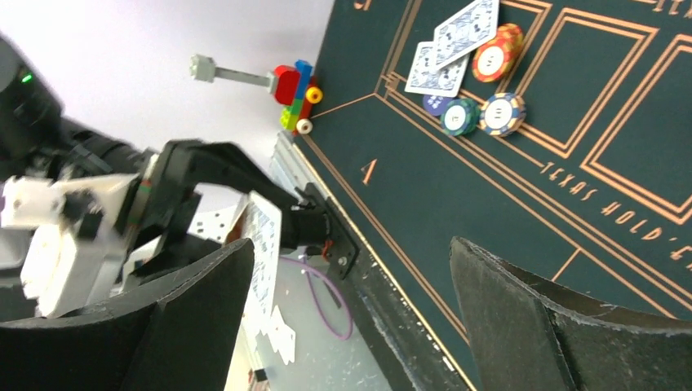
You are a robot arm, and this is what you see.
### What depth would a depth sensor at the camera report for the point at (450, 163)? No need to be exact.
0.41 meters

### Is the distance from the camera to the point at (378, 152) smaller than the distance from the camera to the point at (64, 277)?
no

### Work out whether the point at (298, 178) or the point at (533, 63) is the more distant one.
the point at (298, 178)

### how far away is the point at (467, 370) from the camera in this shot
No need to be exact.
0.39 meters

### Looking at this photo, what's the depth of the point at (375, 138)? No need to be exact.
0.52 meters

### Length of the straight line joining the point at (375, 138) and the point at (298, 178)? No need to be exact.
0.26 meters

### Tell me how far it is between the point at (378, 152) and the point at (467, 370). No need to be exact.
0.30 meters

